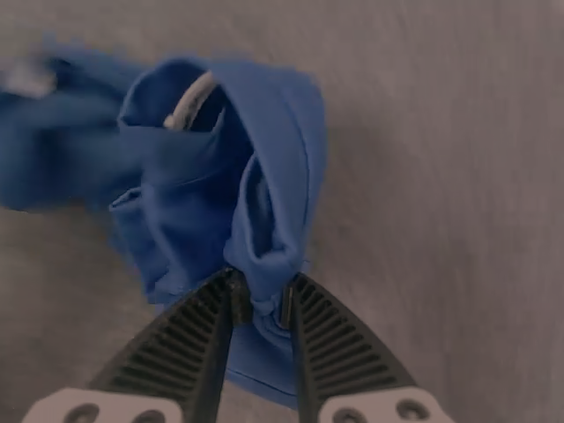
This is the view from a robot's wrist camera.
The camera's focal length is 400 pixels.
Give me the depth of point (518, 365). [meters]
0.298
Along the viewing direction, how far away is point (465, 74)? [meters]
0.289
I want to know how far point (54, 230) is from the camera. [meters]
0.255
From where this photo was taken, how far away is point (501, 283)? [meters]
0.295
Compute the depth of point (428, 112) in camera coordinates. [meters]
0.286
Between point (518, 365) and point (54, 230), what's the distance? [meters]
0.339
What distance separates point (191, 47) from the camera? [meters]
0.264
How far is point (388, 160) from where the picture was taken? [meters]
0.282
